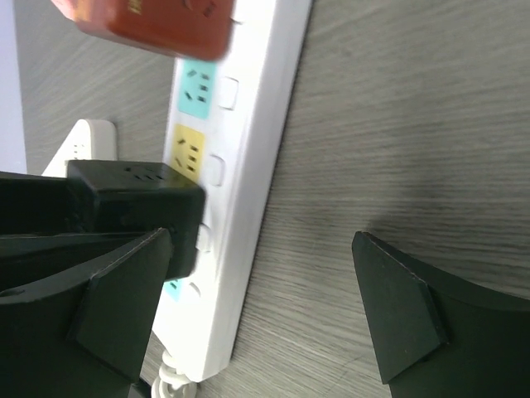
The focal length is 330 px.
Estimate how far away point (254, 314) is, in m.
0.21
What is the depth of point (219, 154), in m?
0.18
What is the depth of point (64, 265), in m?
0.14
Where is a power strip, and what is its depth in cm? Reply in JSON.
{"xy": [228, 107], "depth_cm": 17.0}
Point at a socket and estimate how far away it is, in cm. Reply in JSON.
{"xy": [188, 140], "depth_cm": 19.7}
